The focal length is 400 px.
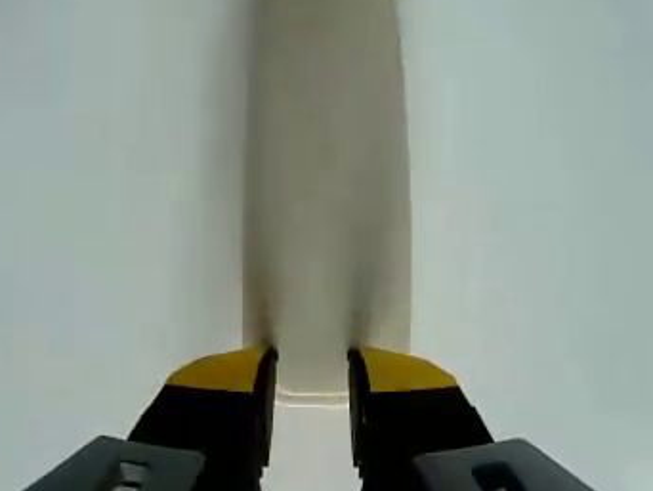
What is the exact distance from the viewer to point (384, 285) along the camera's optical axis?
0.12 m

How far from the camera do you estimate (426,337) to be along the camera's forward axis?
0.519 feet

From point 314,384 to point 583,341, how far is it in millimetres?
130

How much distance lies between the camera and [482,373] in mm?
160

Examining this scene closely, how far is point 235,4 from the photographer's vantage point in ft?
0.50

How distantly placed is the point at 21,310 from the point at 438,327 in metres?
0.19

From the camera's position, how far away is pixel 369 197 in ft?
0.40

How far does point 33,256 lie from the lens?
152mm

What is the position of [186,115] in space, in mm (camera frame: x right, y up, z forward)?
(-58, 52, 153)

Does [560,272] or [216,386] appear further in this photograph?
[560,272]

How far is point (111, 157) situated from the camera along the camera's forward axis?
152 millimetres

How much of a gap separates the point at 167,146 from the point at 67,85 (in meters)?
0.07

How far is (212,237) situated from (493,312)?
11.9 centimetres

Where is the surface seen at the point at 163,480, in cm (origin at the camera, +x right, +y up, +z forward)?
(-2.6, -4.1, 5.5)

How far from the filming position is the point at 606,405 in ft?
0.54

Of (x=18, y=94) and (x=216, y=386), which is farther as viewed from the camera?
(x=18, y=94)

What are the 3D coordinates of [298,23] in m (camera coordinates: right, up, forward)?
(-0.009, 0.072, 0.117)

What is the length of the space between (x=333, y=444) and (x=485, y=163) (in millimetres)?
135

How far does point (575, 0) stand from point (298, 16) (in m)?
0.16

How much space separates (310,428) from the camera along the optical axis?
0.16m
